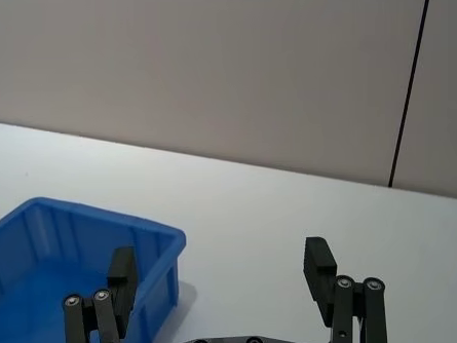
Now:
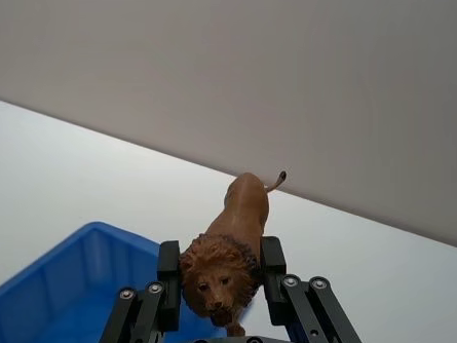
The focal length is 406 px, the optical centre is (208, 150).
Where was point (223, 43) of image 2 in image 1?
[147, 25]
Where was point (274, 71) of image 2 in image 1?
[198, 46]
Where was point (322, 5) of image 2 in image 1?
out of view
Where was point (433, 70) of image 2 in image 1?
[336, 26]
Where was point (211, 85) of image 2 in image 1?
[142, 68]
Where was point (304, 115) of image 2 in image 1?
[231, 84]
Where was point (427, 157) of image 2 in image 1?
[344, 107]
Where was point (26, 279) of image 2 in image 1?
out of view
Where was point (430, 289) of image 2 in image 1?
[357, 222]
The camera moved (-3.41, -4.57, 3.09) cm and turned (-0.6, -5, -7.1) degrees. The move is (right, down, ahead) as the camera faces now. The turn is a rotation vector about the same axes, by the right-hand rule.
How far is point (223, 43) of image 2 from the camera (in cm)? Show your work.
Same point in image 1: (147, 25)
Lens distortion: small
With the camera's turn undone = (147, 25) rotated by (0.6, 5, 7.1) degrees = (199, 17)
Disparity in y = 17 - 43 = -26 px
Pixels from centre = 17 - 150 = -133 px
Depth = (focal length × move down - pixels from centre × move ahead) / disparity = (406 × (-4.57) - (-133) × 3.09) / (-26) = (-1855.42 - (-410.97)) / (-26) = -1444.45 / (-26) = 55.6 cm
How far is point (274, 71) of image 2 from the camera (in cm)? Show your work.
Same point in image 1: (198, 46)
Lens distortion: small
With the camera's turn undone = (198, 46) rotated by (0.6, 5, 7.1) degrees = (247, 43)
Disparity in y = 43 - 71 = -28 px
Pixels from centre = 43 - 150 = -107 px
Depth = (focal length × move down - pixels from centre × move ahead) / disparity = (406 × (-4.57) - (-107) × 3.09) / (-28) = (-1855.42 - (-330.63)) / (-28) = -1524.79 / (-28) = 54.5 cm
